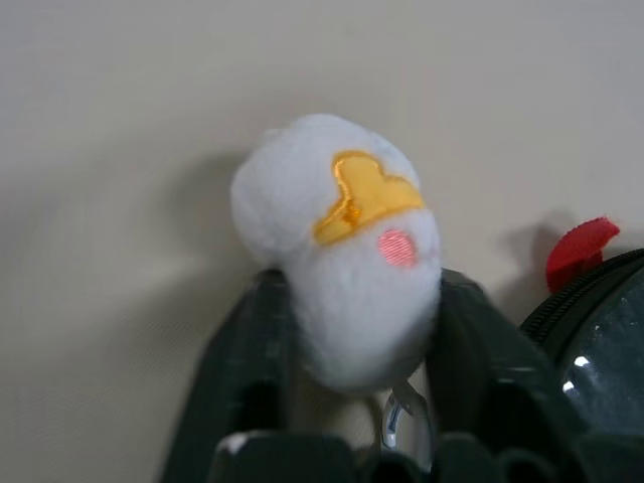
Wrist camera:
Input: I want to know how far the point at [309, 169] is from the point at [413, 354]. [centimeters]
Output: 4.4 centimeters
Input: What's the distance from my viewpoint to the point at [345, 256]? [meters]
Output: 0.078 meters
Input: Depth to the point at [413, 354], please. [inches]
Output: 3.2 inches
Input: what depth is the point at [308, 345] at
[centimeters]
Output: 7.8 centimeters
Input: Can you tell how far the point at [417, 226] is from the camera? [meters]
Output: 0.082 meters
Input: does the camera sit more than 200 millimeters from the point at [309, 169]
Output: No
